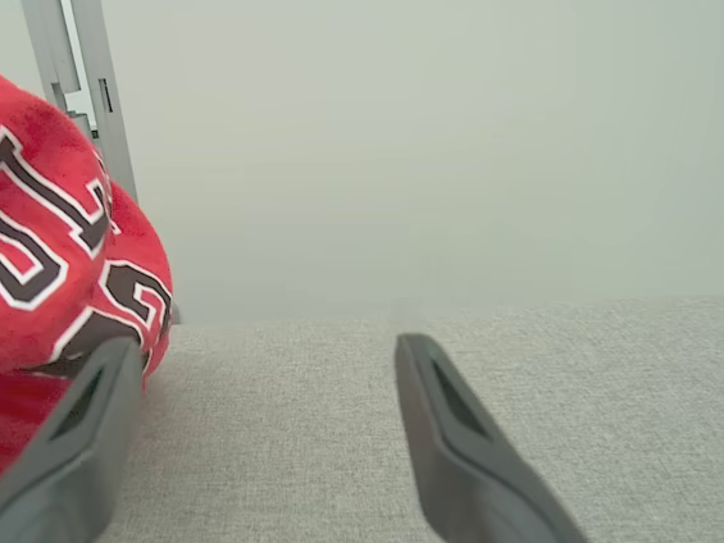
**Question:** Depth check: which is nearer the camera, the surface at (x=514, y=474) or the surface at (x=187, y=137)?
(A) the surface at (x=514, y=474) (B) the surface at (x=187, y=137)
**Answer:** A

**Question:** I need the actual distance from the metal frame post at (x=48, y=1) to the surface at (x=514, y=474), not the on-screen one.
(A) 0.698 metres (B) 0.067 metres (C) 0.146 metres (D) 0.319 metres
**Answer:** A

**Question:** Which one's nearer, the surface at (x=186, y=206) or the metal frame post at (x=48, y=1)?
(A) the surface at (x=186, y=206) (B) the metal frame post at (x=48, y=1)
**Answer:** B

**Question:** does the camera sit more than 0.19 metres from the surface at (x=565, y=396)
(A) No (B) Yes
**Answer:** B

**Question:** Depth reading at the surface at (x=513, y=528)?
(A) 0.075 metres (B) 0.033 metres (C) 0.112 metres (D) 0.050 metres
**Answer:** A

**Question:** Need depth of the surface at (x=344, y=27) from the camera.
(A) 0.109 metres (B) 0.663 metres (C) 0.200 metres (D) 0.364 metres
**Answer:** B

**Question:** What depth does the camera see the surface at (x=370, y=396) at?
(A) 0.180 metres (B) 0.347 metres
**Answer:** B

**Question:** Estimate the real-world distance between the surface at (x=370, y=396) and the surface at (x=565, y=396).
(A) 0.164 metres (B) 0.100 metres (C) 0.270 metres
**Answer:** B

